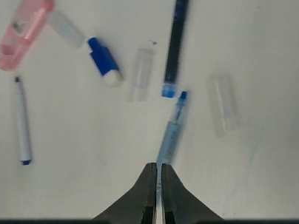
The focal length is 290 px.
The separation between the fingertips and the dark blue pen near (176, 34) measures 113 millimeters.
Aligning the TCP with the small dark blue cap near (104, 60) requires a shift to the left.
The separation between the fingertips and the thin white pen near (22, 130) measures 196 millimeters.
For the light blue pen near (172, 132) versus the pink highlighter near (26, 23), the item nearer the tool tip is the light blue pen.
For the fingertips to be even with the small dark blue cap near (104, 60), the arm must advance 115 millimeters.
